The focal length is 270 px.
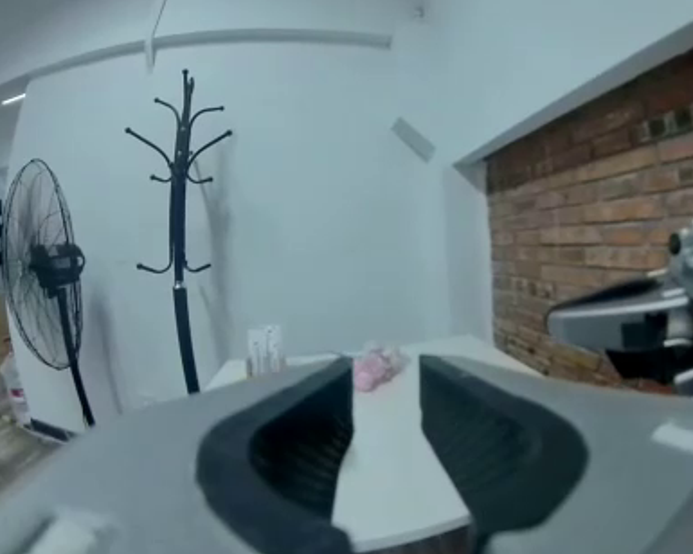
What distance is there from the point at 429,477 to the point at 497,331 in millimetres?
840

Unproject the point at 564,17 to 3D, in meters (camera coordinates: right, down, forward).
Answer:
(0.476, -0.561, 0.315)

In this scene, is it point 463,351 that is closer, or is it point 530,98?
point 530,98

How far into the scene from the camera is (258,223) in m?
1.08

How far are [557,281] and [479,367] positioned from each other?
819 millimetres

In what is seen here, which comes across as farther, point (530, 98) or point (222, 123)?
point (222, 123)

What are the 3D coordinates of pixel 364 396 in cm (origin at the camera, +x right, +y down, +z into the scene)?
(3.7, 27.1, 60.3)

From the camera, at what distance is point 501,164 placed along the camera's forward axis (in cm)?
86.4

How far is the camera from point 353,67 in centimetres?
102.8

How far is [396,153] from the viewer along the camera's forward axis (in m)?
1.10

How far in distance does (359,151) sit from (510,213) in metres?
0.67

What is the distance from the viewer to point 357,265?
44.79 inches

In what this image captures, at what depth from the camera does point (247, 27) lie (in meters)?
0.90

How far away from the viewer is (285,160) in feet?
3.48

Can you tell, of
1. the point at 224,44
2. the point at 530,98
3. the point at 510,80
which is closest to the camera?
the point at 530,98

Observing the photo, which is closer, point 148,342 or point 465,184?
point 465,184

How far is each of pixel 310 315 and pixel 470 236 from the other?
2.410 feet

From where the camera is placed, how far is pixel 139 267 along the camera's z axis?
82.6cm

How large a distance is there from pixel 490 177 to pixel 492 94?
0.36 metres

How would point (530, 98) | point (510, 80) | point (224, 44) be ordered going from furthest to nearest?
1. point (224, 44)
2. point (510, 80)
3. point (530, 98)

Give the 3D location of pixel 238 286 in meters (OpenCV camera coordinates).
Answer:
(-0.443, 0.048, 1.104)

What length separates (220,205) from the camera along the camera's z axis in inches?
41.63

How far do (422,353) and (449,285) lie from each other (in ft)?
1.18
